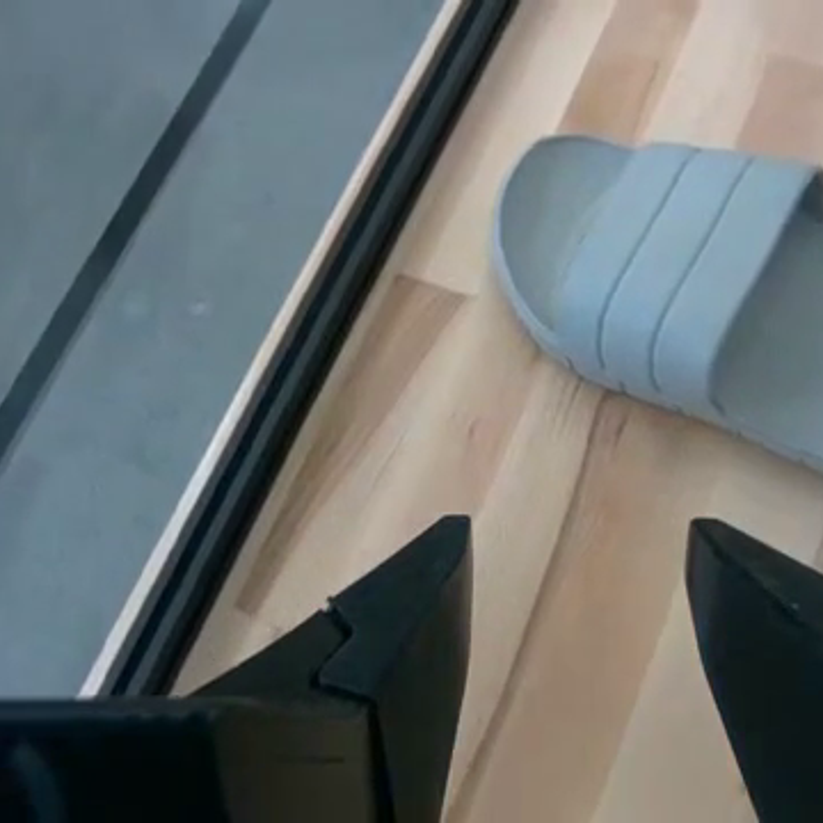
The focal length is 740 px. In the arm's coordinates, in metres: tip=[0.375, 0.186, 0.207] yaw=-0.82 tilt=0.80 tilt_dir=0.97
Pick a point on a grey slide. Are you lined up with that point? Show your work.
Grey slide: pixel (805, 344)
Where the gripper would land if lowered straight down: (652, 674)
Gap right in the picture ≈ 0.069 m
Gap up in the picture ≈ 0.118 m
Picture right, in the arm's axes = (cos(yaw), sin(yaw)) = (cos(-0.82), sin(-0.82)) = (0.682, -0.731)
Picture up, in the arm's axes = (-sin(yaw), cos(yaw)) = (0.731, 0.682)
Move = gap right · picture right + gap up · picture up = 0.069 · (0.682, -0.731) + 0.118 · (0.731, 0.682) = (0.133, 0.030) m
Target = tip + move = (0.375, 0.186) + (0.133, 0.030) = (0.508, 0.216) m
Length of the move = √(0.133² + 0.030²) = 0.136 m
Lined up (within 0.02 m)? 0.136 ≥ 0.02, so no
